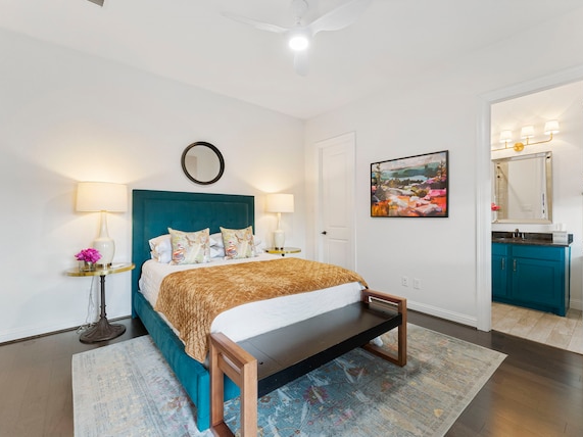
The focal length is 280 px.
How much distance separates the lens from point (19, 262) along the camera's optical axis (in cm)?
263

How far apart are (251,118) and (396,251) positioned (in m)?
2.82

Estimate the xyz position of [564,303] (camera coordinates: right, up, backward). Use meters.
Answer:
(3.05, -0.95, -3.09)

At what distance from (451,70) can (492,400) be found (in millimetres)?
3048

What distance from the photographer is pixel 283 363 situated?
4.82 ft

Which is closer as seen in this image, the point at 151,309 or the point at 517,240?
the point at 151,309

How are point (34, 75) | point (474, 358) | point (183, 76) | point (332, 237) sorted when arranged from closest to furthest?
point (474, 358)
point (34, 75)
point (183, 76)
point (332, 237)

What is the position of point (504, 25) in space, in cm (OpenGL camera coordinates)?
(187, 169, -242)

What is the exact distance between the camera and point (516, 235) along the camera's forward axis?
3.83m

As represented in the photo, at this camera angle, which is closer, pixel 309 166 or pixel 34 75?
pixel 34 75

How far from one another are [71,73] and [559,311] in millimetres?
5871

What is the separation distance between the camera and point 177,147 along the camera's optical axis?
3544mm

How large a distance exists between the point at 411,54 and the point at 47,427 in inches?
161

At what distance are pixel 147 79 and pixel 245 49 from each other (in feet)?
4.43

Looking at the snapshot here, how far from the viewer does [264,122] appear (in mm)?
4362

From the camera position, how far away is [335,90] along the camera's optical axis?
369 centimetres

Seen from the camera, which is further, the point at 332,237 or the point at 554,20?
the point at 332,237

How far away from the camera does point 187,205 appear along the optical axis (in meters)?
3.58

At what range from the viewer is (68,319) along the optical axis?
2854mm

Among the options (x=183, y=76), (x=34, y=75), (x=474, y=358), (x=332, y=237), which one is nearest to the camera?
(x=474, y=358)

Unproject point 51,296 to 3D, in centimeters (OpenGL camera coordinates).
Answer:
(-238, -78, -277)

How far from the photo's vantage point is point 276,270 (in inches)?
100

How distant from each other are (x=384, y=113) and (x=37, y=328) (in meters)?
4.51
